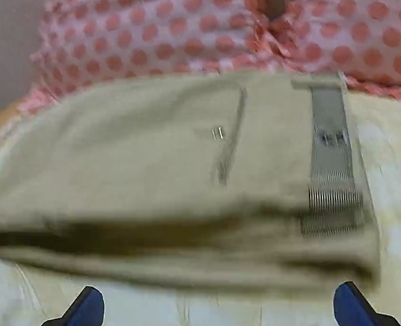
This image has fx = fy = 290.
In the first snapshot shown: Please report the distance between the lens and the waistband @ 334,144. 18.5 centimeters
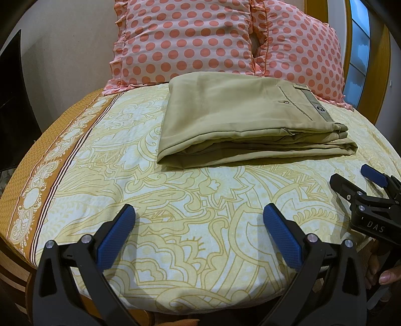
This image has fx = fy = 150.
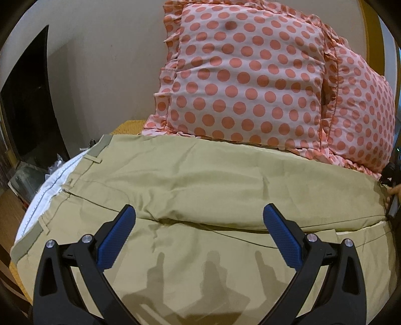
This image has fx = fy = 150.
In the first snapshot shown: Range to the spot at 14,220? 17.0 centimeters
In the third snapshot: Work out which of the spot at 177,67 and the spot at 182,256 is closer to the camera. the spot at 182,256
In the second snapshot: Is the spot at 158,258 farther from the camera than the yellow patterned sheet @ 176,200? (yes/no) no
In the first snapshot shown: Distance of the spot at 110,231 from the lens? 15.5 centimeters
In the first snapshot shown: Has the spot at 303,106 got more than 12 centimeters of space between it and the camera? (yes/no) yes
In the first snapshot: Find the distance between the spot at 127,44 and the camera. 39.4 centimeters
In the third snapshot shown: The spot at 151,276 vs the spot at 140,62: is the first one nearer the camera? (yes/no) yes
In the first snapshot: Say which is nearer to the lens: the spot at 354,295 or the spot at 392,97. the spot at 354,295
